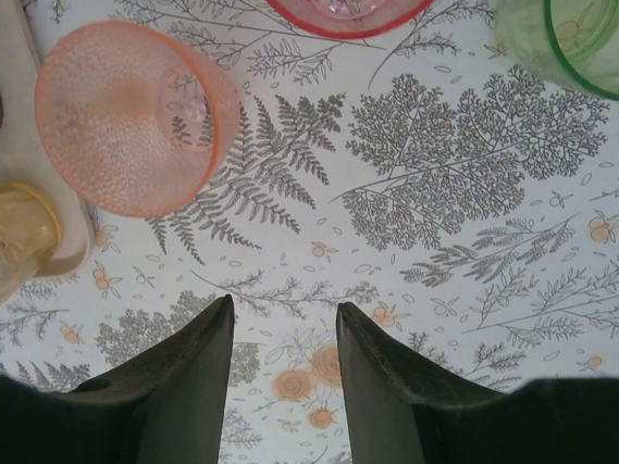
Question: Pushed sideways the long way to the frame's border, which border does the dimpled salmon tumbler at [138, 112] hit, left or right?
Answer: right

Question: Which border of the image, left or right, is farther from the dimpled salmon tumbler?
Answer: right

